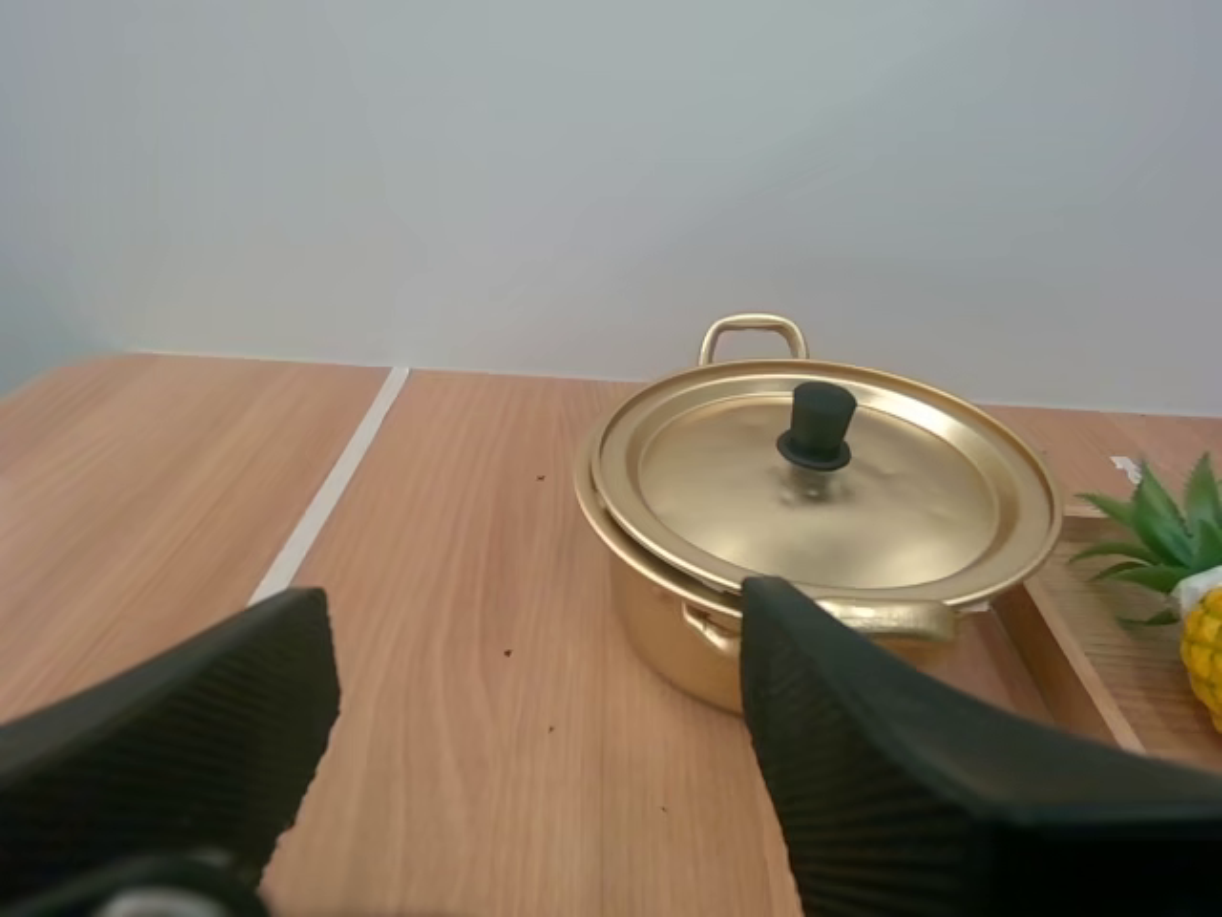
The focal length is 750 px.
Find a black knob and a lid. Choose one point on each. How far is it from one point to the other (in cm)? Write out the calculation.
Black knob: pixel (812, 444), depth ≈ 27.5 cm
Lid: pixel (850, 482), depth ≈ 27.2 cm
Difference in the image plane ≈ 1.9 cm
Depth difference = 27.5 - 27.2 = 0.3 cm
Distance = √(difference in the image plane² + depth difference²) = √(1.9² + 0.3²) = 1.9 cm
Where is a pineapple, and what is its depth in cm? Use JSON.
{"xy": [1173, 558], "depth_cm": 29.3}
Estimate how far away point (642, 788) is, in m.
0.249
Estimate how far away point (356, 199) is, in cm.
43.8
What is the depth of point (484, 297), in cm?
46.9
